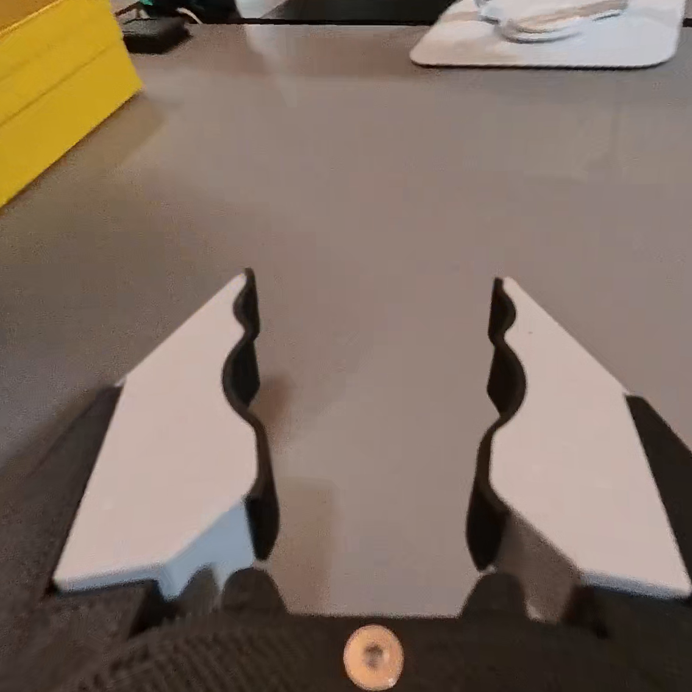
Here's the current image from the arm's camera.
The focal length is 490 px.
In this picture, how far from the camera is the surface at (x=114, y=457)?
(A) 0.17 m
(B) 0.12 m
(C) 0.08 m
(C)
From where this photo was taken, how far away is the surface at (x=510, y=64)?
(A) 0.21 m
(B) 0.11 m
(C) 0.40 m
(C)
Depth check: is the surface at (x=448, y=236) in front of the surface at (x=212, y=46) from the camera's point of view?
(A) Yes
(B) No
(A)
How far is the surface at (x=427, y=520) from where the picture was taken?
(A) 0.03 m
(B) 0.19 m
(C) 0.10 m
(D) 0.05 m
(B)
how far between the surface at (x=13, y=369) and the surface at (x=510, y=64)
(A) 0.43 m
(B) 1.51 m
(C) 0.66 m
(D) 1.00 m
(A)
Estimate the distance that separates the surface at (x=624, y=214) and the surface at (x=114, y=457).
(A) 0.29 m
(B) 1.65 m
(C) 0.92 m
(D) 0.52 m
(A)
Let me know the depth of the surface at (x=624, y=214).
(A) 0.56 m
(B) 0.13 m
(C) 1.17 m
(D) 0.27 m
(D)
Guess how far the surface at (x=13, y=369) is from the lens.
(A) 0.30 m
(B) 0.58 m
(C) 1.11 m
(A)
